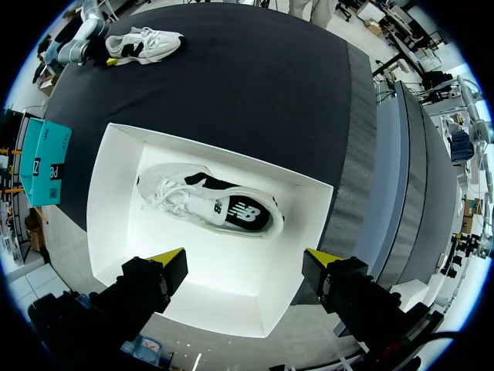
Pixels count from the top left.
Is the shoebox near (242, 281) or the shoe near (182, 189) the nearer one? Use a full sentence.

Looking at the shoebox near (242, 281) and the shoe near (182, 189), the camera sits closer to the shoe.

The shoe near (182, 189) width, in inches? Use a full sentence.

The width across the shoe near (182, 189) works out to 3.4 in.

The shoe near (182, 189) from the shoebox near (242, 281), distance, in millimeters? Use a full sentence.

Between the shoe near (182, 189) and the shoebox near (242, 281), the distance is 259 mm.

